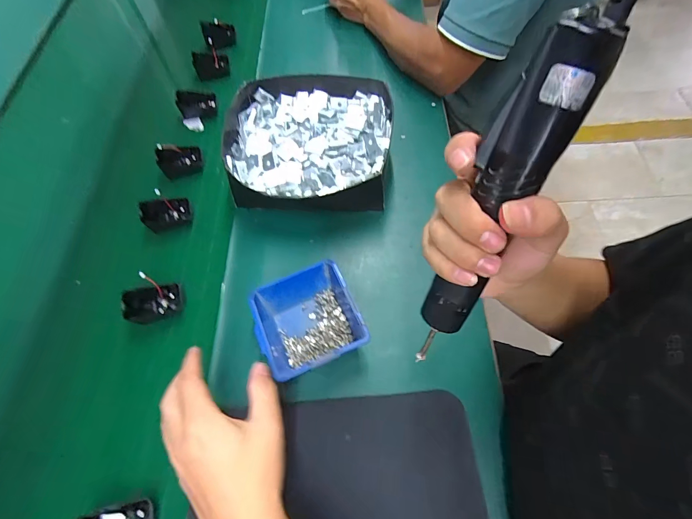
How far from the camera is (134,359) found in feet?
2.38

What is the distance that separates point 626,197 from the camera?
4.615 feet

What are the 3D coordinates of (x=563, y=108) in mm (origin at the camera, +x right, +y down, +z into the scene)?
(107, -74, 175)

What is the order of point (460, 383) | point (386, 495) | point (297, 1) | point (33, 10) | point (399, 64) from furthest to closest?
point (33, 10) → point (297, 1) → point (399, 64) → point (460, 383) → point (386, 495)

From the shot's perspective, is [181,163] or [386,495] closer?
[386,495]

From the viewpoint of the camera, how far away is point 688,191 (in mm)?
1406

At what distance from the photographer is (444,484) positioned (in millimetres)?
368

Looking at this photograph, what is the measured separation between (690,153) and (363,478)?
1910 millimetres

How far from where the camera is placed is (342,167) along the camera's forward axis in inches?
19.70

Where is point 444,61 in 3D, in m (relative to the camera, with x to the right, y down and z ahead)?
(0.157, -0.315, 0.564)

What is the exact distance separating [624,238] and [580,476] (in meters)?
1.40

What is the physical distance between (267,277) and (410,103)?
395mm

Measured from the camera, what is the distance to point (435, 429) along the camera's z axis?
0.40 m

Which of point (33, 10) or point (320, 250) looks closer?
point (320, 250)

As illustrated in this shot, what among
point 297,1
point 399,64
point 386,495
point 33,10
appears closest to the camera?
point 386,495

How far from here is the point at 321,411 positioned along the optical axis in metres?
0.41

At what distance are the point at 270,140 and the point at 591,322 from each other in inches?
18.23

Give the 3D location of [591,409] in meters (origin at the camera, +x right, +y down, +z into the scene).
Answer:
(0.176, 0.107, 0.254)

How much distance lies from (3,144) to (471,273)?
5.886ft

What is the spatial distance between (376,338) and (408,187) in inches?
9.51

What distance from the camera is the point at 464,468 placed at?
1.225ft

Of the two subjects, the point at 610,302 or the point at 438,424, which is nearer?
the point at 610,302

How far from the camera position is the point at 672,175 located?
4.700 feet
